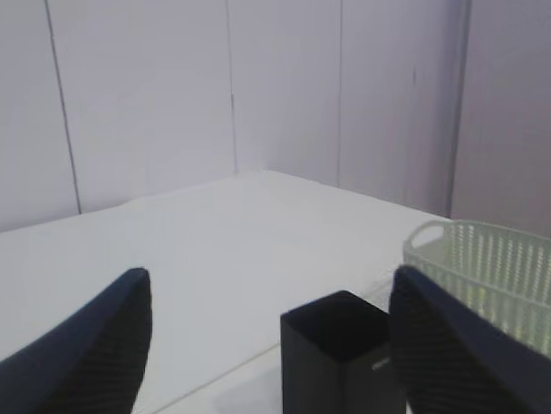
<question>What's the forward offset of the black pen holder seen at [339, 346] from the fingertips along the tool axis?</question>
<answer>About 0.165m</answer>
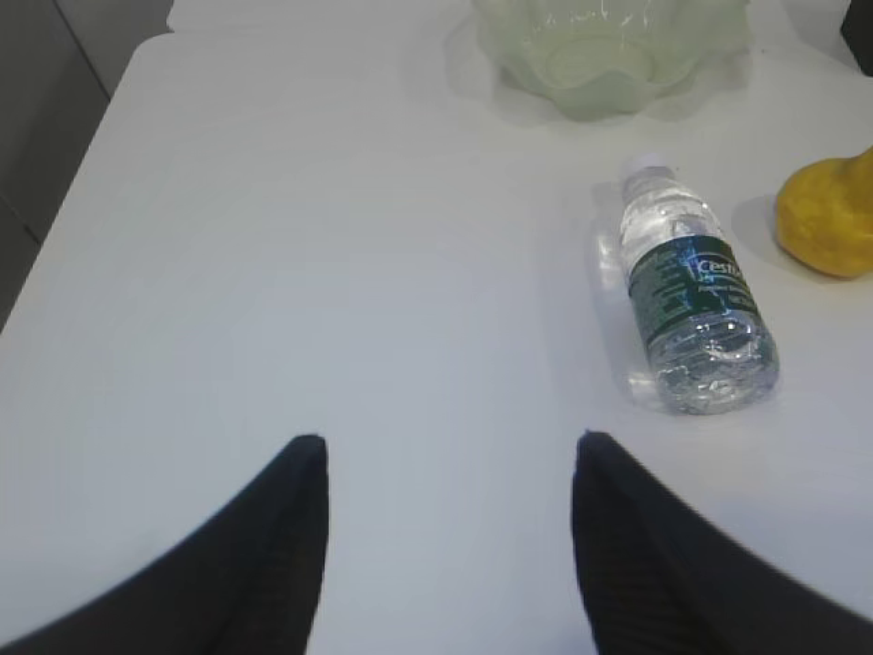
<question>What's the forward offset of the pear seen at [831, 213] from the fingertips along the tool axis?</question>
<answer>About 0.287m</answer>
